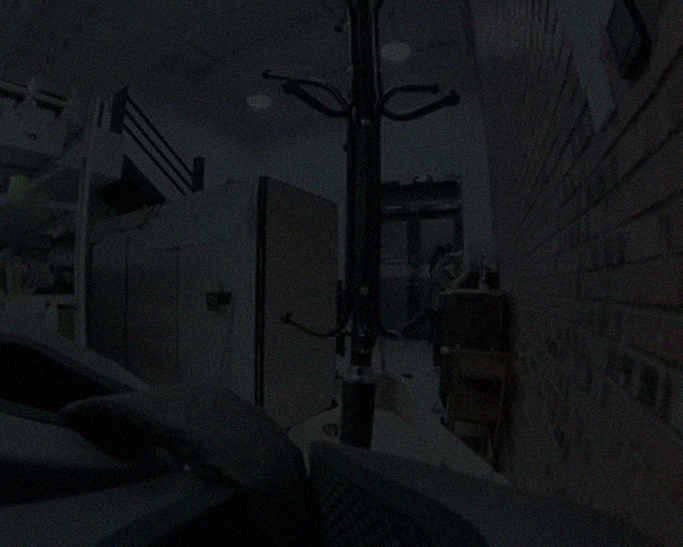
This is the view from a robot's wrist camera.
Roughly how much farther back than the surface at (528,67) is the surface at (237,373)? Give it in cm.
99 centimetres

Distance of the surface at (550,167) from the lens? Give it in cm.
86 centimetres

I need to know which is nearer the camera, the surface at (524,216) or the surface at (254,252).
The surface at (524,216)

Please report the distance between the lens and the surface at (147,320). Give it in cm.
241 centimetres

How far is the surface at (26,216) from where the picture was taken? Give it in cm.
116 centimetres

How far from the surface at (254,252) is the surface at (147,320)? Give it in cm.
134 centimetres

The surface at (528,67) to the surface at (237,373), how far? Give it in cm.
209 centimetres

